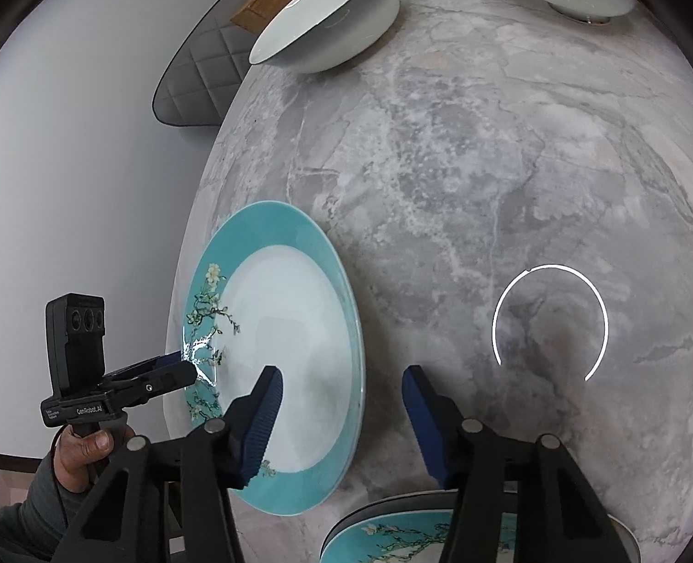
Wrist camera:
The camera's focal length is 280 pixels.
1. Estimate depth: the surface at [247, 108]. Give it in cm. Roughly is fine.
Seen from the camera, the surface at [247, 108] lies at a depth of 30 centimeters.
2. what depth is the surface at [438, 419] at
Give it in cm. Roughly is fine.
In this image, the depth of the surface at [438, 419] is roughly 8 centimeters.
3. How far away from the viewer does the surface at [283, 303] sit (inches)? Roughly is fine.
The surface at [283, 303] has a depth from the camera of 7 inches.
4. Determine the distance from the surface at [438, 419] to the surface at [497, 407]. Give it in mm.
The Euclidean distance from the surface at [438, 419] to the surface at [497, 407] measures 40 millimeters.
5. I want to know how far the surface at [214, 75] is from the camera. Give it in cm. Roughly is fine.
The surface at [214, 75] appears at a camera distance of 51 centimeters.
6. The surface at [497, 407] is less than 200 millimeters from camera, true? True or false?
True
